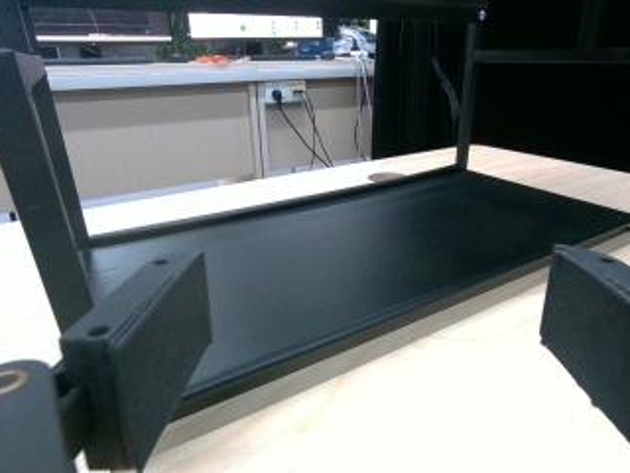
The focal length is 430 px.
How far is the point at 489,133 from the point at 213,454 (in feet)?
4.235

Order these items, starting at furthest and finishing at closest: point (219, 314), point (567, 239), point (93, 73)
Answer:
point (93, 73) → point (567, 239) → point (219, 314)

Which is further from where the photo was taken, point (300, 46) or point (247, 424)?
point (300, 46)

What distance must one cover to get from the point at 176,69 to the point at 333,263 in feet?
4.231

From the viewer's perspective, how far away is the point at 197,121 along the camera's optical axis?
1354 millimetres

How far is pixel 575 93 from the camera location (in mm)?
998

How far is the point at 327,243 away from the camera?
27.0cm

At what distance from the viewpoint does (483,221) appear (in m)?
0.297

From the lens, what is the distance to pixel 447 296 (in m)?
0.200

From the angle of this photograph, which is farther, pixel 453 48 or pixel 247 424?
pixel 453 48

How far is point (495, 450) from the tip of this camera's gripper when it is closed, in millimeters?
78

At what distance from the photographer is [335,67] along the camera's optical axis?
1.523 metres

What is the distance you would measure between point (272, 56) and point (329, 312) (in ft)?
5.632

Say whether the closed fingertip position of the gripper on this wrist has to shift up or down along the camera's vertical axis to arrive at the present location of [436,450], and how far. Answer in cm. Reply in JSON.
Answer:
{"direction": "down", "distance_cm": 6.2}

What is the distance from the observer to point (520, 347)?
18.1cm

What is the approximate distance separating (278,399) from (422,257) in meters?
0.126

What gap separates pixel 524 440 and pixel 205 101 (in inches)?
53.68

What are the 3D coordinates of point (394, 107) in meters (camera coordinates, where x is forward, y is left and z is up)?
(1.403, -0.266, 0.427)

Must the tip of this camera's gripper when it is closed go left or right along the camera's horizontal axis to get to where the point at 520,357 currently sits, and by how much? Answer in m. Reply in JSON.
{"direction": "right", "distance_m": 0.071}

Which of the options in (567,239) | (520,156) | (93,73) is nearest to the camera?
(567,239)

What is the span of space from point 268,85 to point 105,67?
1.591 feet

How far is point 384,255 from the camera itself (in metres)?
0.252

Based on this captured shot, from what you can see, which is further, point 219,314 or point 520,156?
point 520,156

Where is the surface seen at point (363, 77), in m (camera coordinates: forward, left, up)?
(1.616, -0.186, 0.603)

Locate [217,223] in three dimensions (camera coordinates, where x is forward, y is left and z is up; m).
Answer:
(0.299, 0.066, 0.009)

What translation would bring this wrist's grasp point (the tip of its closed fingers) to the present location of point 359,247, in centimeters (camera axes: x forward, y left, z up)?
(15.2, -1.1, 0.1)

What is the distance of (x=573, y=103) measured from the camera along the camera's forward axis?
100.5cm
